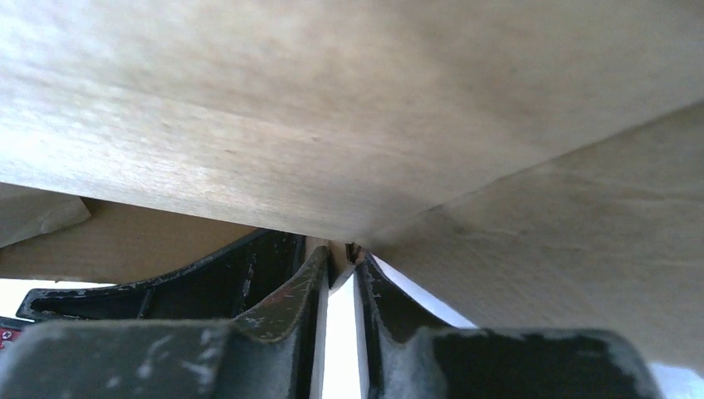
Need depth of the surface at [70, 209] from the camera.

16.9 centimetres

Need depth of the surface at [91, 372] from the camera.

3.1 centimetres

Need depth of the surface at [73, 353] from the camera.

3.2 centimetres

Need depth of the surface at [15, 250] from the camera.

16.4 centimetres

